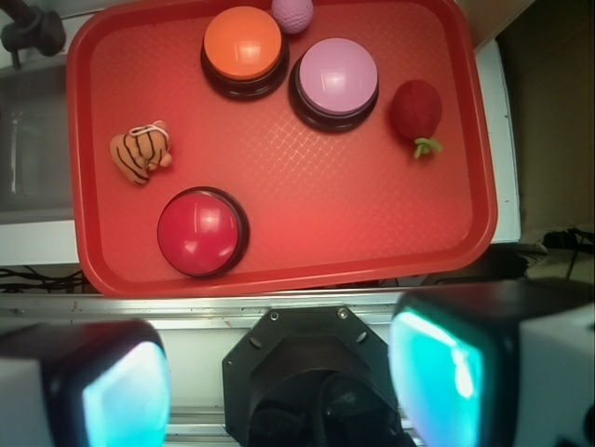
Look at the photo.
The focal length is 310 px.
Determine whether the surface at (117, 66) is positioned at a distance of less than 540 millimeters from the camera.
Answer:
Yep
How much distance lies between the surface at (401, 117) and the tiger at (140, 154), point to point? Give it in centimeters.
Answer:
24.7 centimeters
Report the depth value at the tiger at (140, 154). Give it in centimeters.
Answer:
27.4 centimeters
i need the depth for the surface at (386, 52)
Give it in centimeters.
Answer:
30.8 centimeters
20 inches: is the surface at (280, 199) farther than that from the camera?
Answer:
Nope
